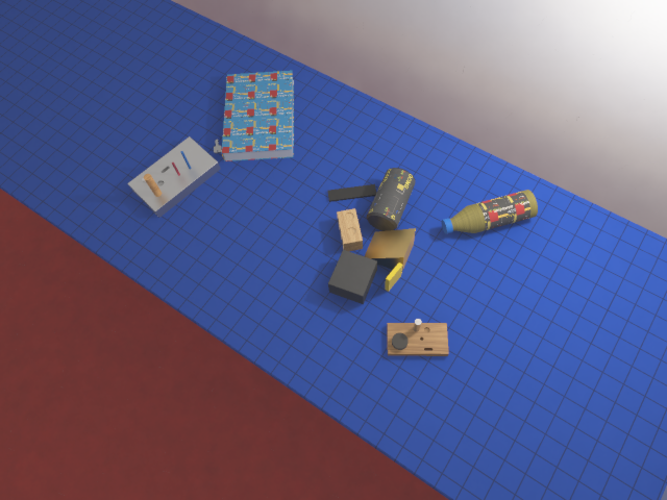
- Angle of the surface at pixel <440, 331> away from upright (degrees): 90
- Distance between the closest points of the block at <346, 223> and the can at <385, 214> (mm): 19
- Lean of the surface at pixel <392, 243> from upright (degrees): 48
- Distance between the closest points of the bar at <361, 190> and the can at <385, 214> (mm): 14
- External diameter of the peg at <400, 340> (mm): 30
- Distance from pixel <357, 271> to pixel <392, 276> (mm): 68
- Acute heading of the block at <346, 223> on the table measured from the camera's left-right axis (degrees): 80
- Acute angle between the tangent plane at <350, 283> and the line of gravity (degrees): 90
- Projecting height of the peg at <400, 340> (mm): 10
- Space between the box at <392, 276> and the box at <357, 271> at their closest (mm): 28
